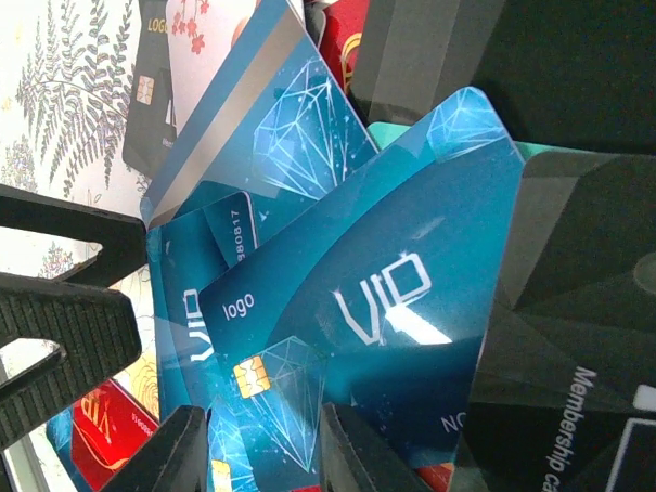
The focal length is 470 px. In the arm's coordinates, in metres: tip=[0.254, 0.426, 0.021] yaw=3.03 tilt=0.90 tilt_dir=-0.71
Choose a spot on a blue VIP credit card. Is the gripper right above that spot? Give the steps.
Blue VIP credit card: at (346, 313)
Spot straight below the gripper: (303, 418)
Gap right in the image ≈ 0.013 m
Gap up in the image ≈ 0.024 m
Image right, in the arm's axes = (cos(yaw), sin(yaw)) = (cos(3.03), sin(3.03)) = (-0.994, 0.111)
Image up, in the arm's axes = (-sin(yaw), cos(yaw)) = (-0.111, -0.994)
Move = gap right × image right + gap up × image up = 0.013 × (-0.994, 0.111) + 0.024 × (-0.111, -0.994) = (-0.016, -0.022) m
Goal = tip + move = (0.254, 0.426) + (-0.016, -0.022) = (0.238, 0.404) m
Length of the move = √((-0.016)² + (-0.022)²) = 0.027 m
Lined up (within 0.02 m)? 0.027 ≥ 0.02, so no
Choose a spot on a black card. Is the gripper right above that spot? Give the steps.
Black card: at (589, 441)
Spot straight below the gripper: (303, 418)
Gap right in the image ≈ 0.053 m
Gap up in the image ≈ 0.008 m, ignoring height (the point only appears below the landing spot because of the viewpoint)
Image right, in the arm's axes = (cos(yaw), sin(yaw)) = (cos(3.03), sin(3.03)) = (-0.994, 0.111)
Image up, in the arm's axes = (-sin(yaw), cos(yaw)) = (-0.111, -0.994)
Move = gap right × image right + gap up × image up = 0.053 × (-0.994, 0.111) + 0.008 × (-0.111, -0.994) = (-0.054, -0.002) m
Goal = tip + move = (0.254, 0.426) + (-0.054, -0.002) = (0.200, 0.424) m
Length of the move = √((-0.054)² + (-0.002)²) = 0.054 m
Lined up (within 0.02 m)? 0.054 ≥ 0.02, so no
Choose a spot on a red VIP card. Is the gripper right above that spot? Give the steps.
Red VIP card: at (337, 40)
Spot straight below the gripper: (303, 418)
Gap right in the image ≈ 0.011 m
Gap up in the image ≈ 0.080 m
Image right, in the arm's axes = (cos(yaw), sin(yaw)) = (cos(3.03), sin(3.03)) = (-0.994, 0.111)
Image up, in the arm's axes = (-sin(yaw), cos(yaw)) = (-0.111, -0.994)
Move = gap right × image right + gap up × image up = 0.011 × (-0.994, 0.111) + 0.080 × (-0.111, -0.994) = (-0.020, -0.078) m
Goal = tip + move = (0.254, 0.426) + (-0.020, -0.078) = (0.234, 0.348) m
Length of the move = √((-0.020)² + (-0.078)²) = 0.081 m
Lined up (within 0.02 m)? 0.081 ≥ 0.02, so no
